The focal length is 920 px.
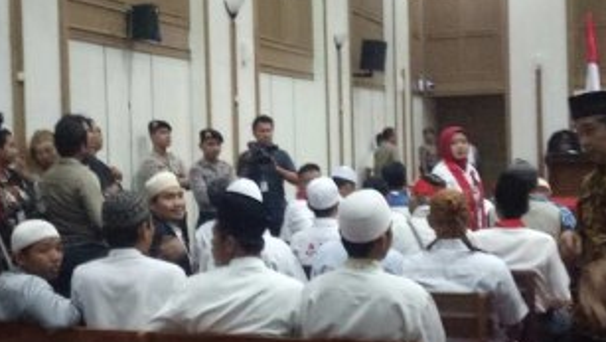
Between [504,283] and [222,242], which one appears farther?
[504,283]

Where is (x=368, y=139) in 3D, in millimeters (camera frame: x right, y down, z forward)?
(851, -419, 12199)

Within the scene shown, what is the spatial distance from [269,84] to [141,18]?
8.80 feet

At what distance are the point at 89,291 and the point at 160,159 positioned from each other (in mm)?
3920

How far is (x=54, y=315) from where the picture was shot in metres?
2.67

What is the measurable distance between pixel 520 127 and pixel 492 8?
1.88 meters

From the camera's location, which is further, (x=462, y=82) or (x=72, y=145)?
(x=462, y=82)

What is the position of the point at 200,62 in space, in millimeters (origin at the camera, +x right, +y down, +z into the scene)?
(-908, -959, 8061)

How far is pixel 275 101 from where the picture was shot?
376 inches

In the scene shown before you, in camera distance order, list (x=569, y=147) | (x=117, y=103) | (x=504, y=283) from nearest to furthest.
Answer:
1. (x=504, y=283)
2. (x=117, y=103)
3. (x=569, y=147)

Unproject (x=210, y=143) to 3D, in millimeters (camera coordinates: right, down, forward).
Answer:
(-714, -213, 7021)

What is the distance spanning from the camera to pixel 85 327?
2826mm

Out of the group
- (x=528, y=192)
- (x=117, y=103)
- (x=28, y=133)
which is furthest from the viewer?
(x=117, y=103)

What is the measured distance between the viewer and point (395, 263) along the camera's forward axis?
3.83 m

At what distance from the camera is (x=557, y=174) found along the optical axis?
9.33 metres

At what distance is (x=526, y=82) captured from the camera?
14.1 meters

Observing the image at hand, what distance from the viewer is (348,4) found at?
1174cm

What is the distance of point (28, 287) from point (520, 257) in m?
2.24

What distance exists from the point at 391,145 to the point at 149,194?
7410mm

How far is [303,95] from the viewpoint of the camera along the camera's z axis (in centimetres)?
1031

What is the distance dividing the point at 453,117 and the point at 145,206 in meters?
12.6

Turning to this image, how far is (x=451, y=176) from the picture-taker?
22.2 ft

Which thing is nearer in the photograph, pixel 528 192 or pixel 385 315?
pixel 385 315
